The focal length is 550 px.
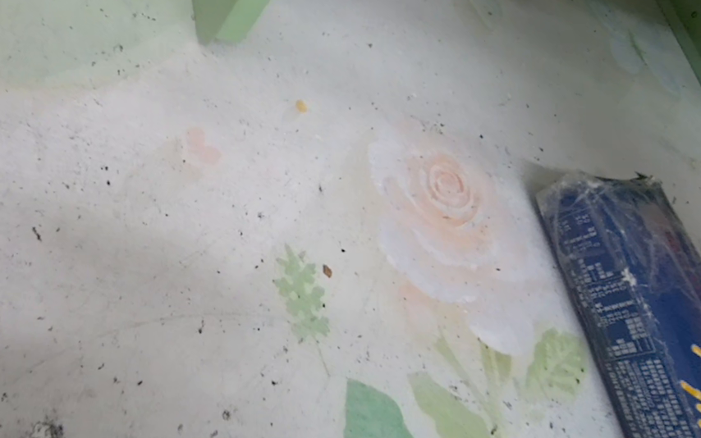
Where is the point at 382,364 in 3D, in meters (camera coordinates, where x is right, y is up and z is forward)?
(0.010, -0.053, 0.226)

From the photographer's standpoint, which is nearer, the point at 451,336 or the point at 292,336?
the point at 292,336

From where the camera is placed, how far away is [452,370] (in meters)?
0.25

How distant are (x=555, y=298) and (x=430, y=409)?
0.367ft

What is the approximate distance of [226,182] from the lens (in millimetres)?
211

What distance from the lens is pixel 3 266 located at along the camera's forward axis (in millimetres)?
149

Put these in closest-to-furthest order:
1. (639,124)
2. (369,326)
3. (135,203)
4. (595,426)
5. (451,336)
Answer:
1. (135,203)
2. (369,326)
3. (451,336)
4. (595,426)
5. (639,124)

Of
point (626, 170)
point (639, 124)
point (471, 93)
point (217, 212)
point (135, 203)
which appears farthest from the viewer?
point (639, 124)

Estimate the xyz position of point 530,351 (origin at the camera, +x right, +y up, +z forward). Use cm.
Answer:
(7.9, -5.7, 28.5)

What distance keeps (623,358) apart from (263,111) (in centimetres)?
20.0

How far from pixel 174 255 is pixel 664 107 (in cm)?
43.9

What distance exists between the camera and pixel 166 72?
0.695ft

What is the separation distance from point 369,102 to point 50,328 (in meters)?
0.18

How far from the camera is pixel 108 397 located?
156 millimetres

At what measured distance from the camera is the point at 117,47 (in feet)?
0.66

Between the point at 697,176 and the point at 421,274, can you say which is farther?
the point at 697,176

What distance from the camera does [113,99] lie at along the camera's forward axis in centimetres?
19.3

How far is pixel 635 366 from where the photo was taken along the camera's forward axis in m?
0.29

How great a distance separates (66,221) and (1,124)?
3.8 centimetres

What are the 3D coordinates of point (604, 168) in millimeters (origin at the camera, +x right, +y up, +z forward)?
(155, 31, 400)

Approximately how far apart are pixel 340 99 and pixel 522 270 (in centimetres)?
12.3

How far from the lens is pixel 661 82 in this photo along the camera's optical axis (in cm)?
51.6
